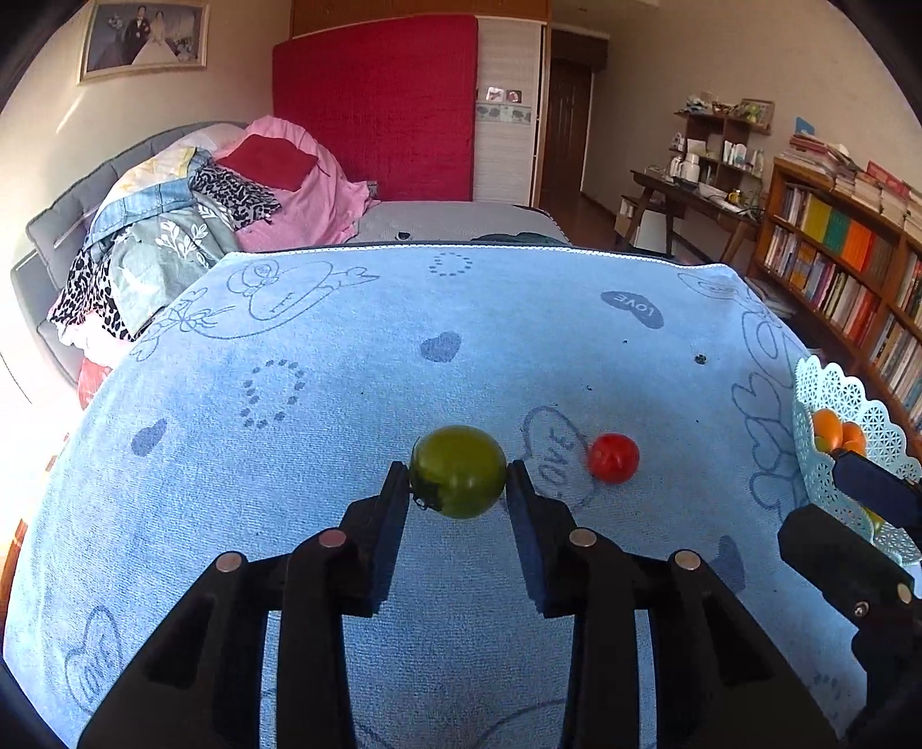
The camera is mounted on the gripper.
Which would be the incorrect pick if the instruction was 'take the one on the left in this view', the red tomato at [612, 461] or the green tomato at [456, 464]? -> the red tomato
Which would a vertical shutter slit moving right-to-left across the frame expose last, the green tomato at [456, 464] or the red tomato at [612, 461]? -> the green tomato
